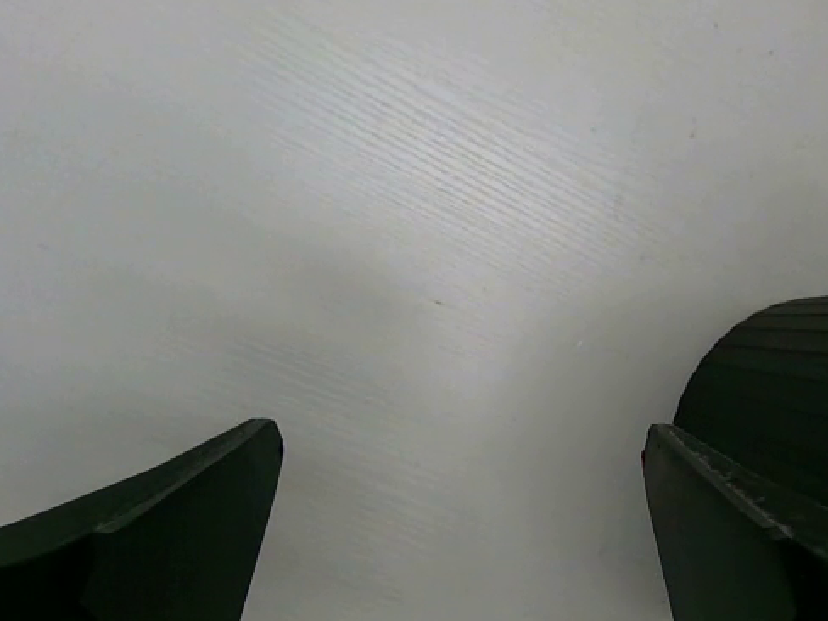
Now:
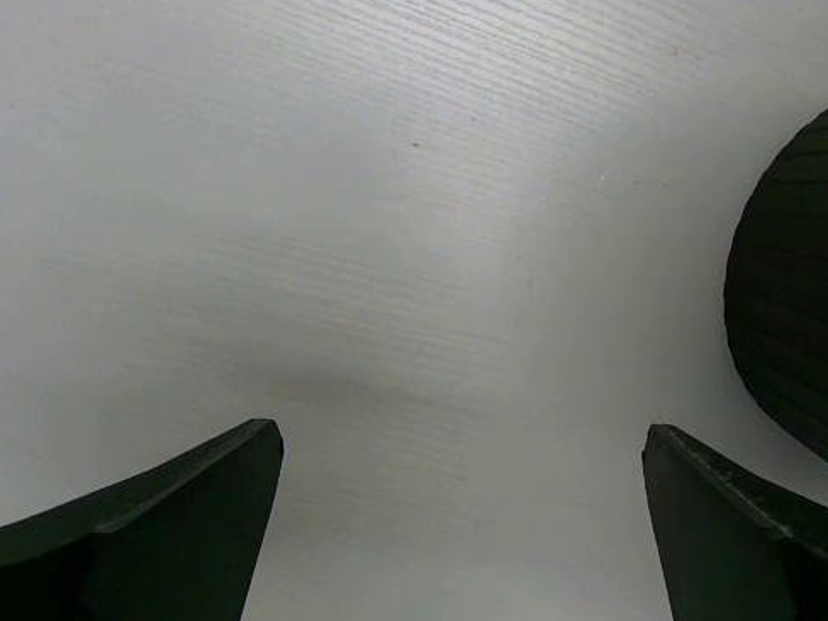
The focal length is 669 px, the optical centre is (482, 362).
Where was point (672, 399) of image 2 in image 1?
[617, 533]
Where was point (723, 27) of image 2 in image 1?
[680, 246]
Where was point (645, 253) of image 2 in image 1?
[606, 408]
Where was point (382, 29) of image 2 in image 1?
[423, 214]
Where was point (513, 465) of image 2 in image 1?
[477, 574]
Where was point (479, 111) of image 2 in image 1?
[488, 282]
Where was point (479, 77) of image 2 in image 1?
[491, 257]
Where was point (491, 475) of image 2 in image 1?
[457, 581]
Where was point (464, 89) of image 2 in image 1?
[478, 264]
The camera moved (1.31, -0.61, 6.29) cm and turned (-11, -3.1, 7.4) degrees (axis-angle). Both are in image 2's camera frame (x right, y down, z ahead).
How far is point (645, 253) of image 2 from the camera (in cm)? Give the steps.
Same point in image 1: (606, 408)
Lens distortion: small
Corrected for the turn = (606, 408) rotated by (11, 3.1, -7.4) degrees = (642, 260)
Shift in y = 260 - 253 = 7 px, too small to triangulate
Depth: about 30.0 cm
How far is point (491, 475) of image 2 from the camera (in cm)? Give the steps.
Same point in image 1: (457, 581)
Lens distortion: small
Corrected for the turn = (457, 581) rotated by (11, 3.1, -7.4) degrees = (513, 445)
Shift in y = 445 - 475 = -30 px
Pixels from centre = 445 - 362 = 83 px
Depth = (focal length * move down - pixels from centre * move ahead) / shift = (669 * (-0.61) - 83 * 6.29) / (-30) = (-408.09 - 522.07) / (-30) = -930.16 / (-30) = 31.0 cm
